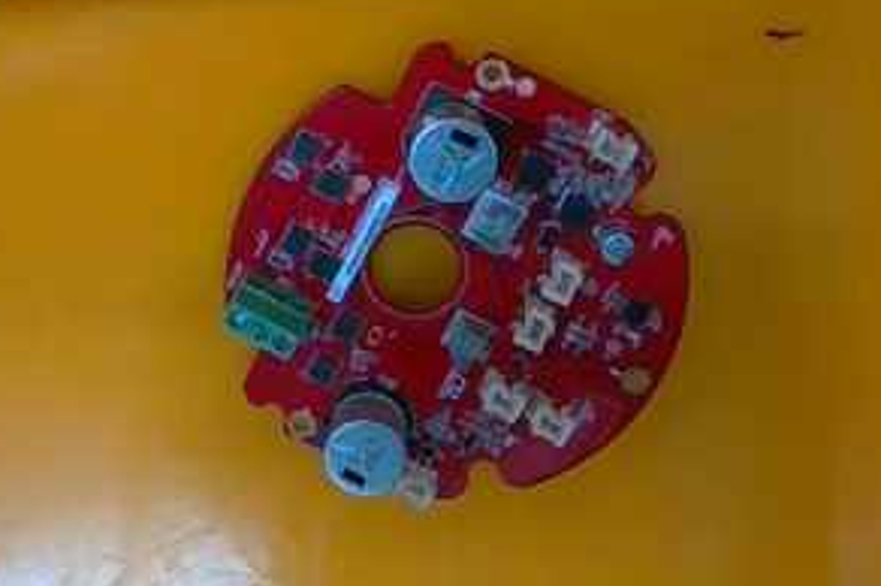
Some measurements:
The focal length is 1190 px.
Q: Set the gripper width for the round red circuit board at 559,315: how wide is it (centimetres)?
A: About 9.1 centimetres
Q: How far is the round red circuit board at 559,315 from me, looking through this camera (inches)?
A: About 9.3 inches
